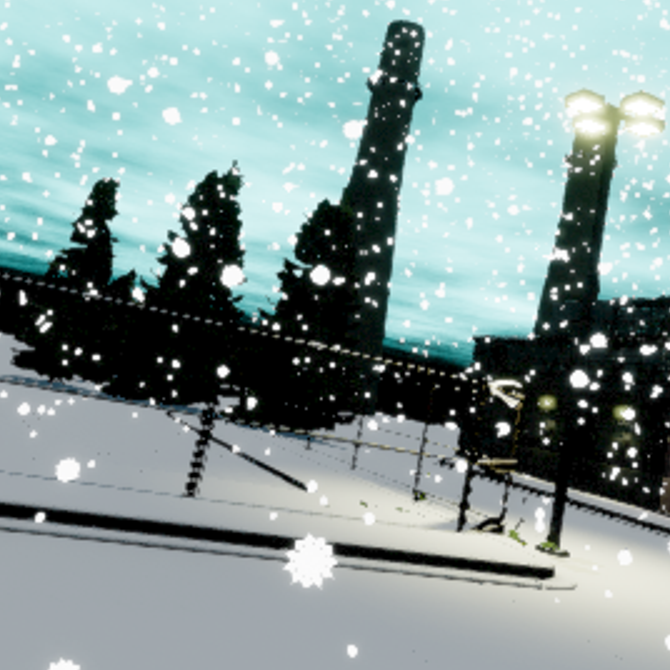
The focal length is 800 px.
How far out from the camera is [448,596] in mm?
11711

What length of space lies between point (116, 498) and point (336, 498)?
6.20m

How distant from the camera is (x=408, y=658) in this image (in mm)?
8498

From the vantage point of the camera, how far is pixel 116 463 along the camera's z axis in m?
17.9

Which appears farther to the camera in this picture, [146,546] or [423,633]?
[146,546]

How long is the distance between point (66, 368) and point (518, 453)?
25351 mm

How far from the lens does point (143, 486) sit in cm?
1453

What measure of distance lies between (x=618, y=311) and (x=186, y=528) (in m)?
38.2

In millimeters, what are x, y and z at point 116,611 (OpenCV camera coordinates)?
(-2072, 2606, 8284)

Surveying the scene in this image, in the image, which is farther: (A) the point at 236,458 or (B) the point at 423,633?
(A) the point at 236,458

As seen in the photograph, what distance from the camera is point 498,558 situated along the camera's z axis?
1389 centimetres

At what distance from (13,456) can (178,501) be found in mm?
3559

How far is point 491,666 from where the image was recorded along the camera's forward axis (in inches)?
345

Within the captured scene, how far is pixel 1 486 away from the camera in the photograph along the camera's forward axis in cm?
1204

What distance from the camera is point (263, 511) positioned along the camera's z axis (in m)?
14.3

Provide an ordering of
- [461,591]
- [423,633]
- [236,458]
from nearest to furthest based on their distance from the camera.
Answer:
[423,633], [461,591], [236,458]

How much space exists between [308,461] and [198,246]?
808 inches

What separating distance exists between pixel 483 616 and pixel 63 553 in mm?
5337

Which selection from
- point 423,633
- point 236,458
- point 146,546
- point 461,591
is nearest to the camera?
point 423,633

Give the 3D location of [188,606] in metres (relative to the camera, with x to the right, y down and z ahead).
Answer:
(-1.48, 2.76, 8.87)

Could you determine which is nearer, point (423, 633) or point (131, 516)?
point (423, 633)

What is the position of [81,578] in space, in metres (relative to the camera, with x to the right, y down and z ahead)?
(-2.68, 2.54, 9.17)

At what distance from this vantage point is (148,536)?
11510 mm
